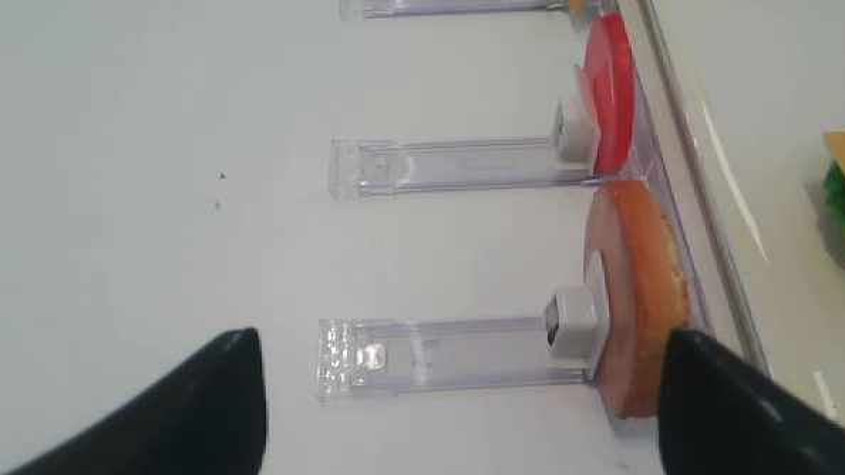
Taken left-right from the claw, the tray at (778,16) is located 218 mm right.
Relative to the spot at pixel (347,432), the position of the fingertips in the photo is higher.
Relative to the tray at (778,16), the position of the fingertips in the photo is lower.
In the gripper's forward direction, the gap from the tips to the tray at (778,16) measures 376 mm.
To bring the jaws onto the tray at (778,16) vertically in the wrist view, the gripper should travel 10 mm up.
